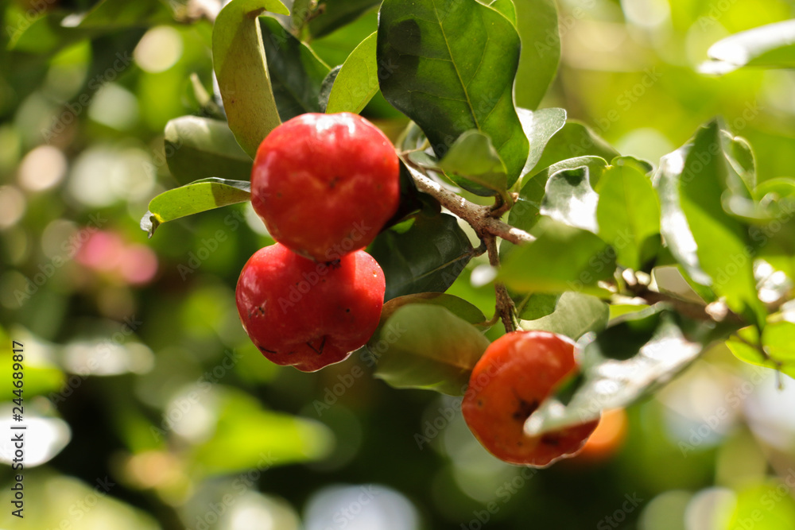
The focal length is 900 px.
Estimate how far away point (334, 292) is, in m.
0.135
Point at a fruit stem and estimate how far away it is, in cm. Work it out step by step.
Location: (500, 288)
Edge pixels: (488, 234), (509, 332)
Size in pixels = √((509 − 488)² + (332 − 234)²) = 100 px
Physical size ≈ 1.6 cm
Distance from the camera = focal length × physical size / size in pixels = 900 × 1.6 / 100 = 14.4 cm
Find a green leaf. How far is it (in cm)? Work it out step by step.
Location: (707, 221)
Edge pixels: (683, 146), (735, 311)
Size in pixels = √((735 − 683)² + (311 − 146)²) = 173 px
Physical size ≈ 2.3 cm
Distance from the camera = focal length × physical size / size in pixels = 900 × 2.3 / 173 = 12.0 cm
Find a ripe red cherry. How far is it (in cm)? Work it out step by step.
Location: (308, 305)
Edge pixels: (237, 303), (381, 305)
Size in pixels = √((381 − 237)² + (305 − 303)²) = 144 px
Physical size ≈ 2.2 cm
Distance from the camera = focal length × physical size / size in pixels = 900 × 2.2 / 144 = 13.8 cm
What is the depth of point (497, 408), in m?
0.128
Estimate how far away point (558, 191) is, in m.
0.127
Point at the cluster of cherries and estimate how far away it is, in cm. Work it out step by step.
Location: (347, 284)
Edge pixels: (255, 167), (564, 456)
Size in pixels = √((564 − 255)² + (456 − 167)²) = 423 px
Physical size ≈ 6.0 cm
Distance from the camera = focal length × physical size / size in pixels = 900 × 6.0 / 423 = 12.8 cm
